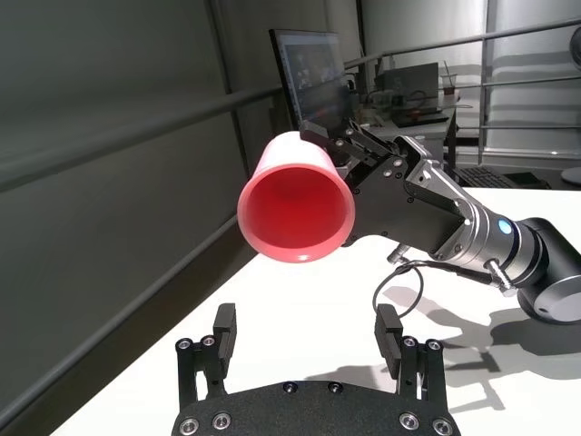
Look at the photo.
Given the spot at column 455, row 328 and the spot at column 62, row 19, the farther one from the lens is the spot at column 62, row 19.
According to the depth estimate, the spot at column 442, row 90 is 231.9cm from the camera.
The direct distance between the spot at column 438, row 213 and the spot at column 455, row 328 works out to 19.4cm.
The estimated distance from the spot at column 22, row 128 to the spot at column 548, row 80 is 314.8cm.
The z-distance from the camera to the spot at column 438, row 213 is 27.1cm.
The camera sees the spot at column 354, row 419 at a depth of 10.0cm.
